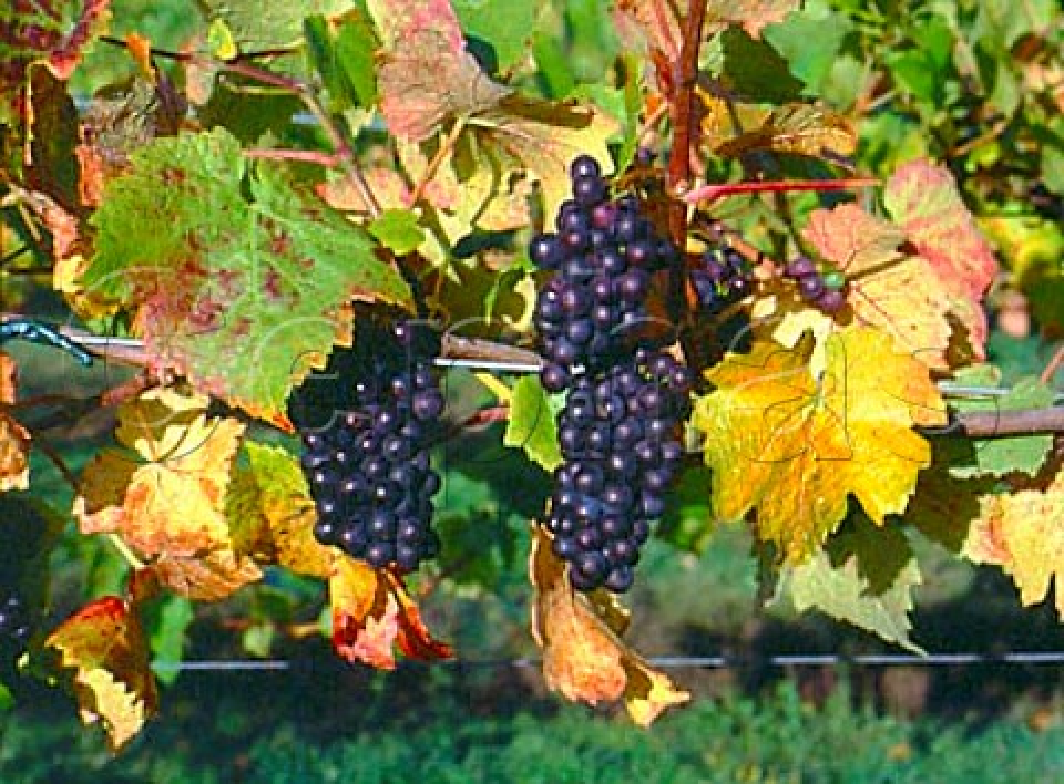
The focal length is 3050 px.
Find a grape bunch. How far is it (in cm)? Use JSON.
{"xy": [380, 448], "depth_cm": 139.9}
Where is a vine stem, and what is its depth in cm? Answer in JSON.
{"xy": [774, 187], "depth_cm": 134.9}
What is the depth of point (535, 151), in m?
1.42
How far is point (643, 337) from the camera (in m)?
1.39
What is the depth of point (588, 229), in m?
1.36
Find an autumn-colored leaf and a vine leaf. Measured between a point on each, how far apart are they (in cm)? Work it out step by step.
Autumn-colored leaf: at (816, 435), depth ≈ 139.7 cm
Vine leaf: at (231, 269), depth ≈ 132.4 cm
Gap in the image plane ≈ 27.1 cm
Depth gap = 139.7 - 132.4 = 7.3 cm
Straight-line distance = √(gap in the image plane² + depth gap²) = √(27.1² + 7.3²) = 28.1 cm
